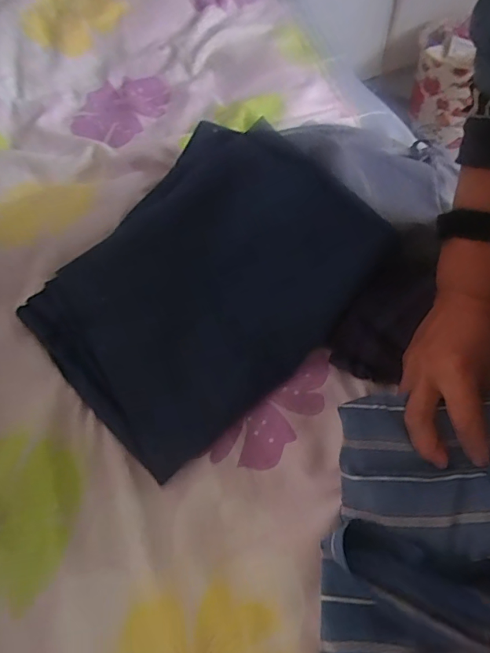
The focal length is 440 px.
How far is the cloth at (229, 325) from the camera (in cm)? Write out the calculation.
Opposite edges: (325, 170), (90, 409)
Real size: about 34.9 cm
Size in the image = sqrt((325 - 90)^2 + (409 - 170)^2) = 335 px
Depth = focal length * real size / size in the image = 440 * 34.9 / 335 = 45.8 cm
